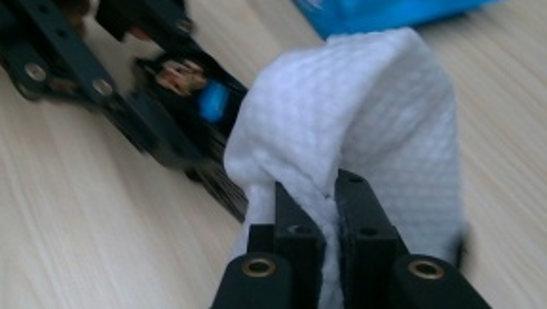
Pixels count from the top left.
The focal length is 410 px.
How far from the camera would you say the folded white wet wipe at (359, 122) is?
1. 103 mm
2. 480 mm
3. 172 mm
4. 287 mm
1
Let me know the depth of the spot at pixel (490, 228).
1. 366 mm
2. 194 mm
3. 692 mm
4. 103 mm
2
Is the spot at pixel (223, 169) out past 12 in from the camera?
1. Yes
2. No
2
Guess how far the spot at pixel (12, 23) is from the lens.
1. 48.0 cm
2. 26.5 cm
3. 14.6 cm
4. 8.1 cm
3
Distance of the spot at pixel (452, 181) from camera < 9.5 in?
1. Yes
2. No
1
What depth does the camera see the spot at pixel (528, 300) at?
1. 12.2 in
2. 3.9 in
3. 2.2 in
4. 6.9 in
4
